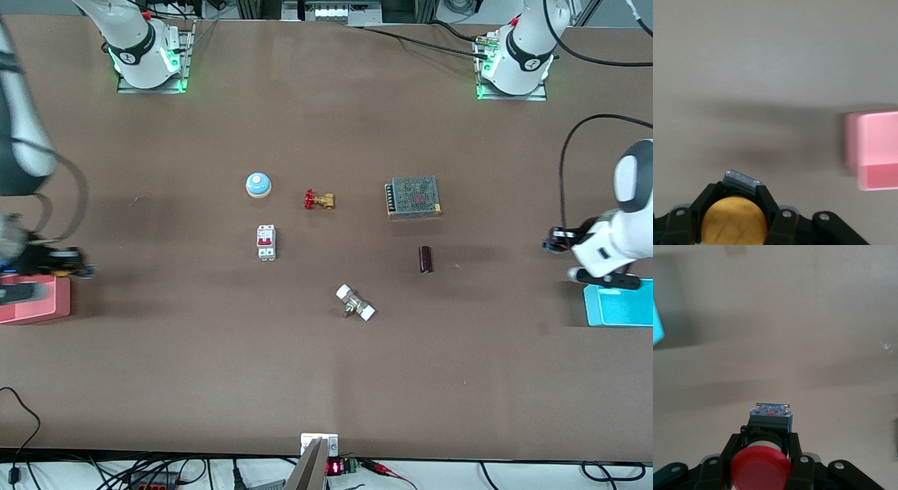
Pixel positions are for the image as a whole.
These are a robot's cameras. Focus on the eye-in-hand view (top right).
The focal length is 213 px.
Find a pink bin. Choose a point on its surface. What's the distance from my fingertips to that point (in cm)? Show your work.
Where the fingertips would meet: at (738, 196), depth ~ 16.4 cm
Pink bin: at (891, 148), depth ~ 35.3 cm
Ahead = object depth - fingertip depth = 35.3 - 16.4 = 18.9 cm
Right of the fingertips ~ 24.3 cm
Down from the fingertips ~ -1.0 cm
Total distance = sqrt(ahead**2 + right**2 + down**2) = sqrt(18.9**2 + 24.3**2 + (-1.0)**2) = 30.8 cm
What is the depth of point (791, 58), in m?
0.34
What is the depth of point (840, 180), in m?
0.37
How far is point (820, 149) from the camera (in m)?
0.36
